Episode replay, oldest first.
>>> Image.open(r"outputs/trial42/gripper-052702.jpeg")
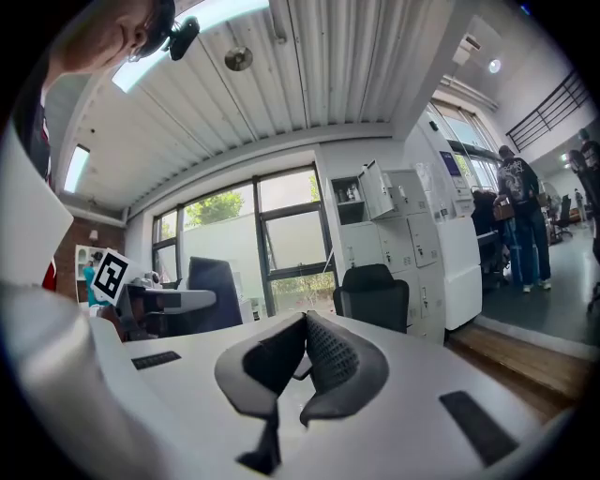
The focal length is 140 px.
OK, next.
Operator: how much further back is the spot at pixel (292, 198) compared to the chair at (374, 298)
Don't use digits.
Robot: four feet
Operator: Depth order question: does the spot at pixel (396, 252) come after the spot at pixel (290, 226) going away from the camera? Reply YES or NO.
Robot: NO
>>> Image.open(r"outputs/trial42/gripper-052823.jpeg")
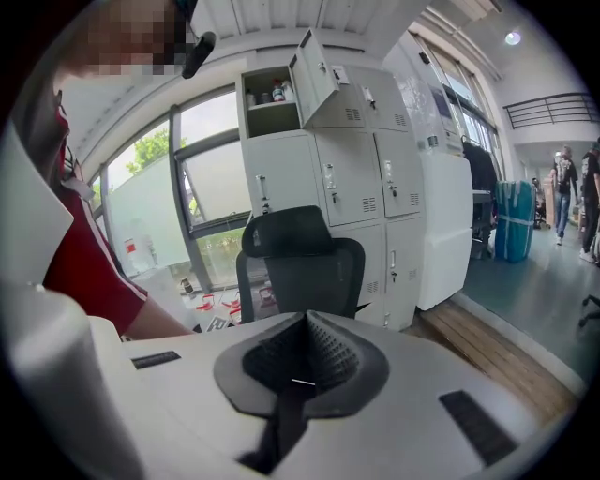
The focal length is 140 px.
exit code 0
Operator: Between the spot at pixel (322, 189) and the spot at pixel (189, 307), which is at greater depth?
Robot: the spot at pixel (189, 307)
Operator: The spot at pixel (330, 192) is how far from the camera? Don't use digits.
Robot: two feet
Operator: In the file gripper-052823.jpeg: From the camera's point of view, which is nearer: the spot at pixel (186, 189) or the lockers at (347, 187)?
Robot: the lockers at (347, 187)
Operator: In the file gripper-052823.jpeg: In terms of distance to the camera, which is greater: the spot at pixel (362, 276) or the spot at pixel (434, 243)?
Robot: the spot at pixel (434, 243)
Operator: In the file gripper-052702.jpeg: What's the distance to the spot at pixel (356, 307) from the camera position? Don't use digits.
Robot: three feet
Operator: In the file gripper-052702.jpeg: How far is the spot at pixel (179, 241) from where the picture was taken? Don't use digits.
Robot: seven feet
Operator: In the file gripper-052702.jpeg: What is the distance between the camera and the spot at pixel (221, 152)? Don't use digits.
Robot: six feet
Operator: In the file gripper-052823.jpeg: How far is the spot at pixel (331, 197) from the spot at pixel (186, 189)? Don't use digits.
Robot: five feet
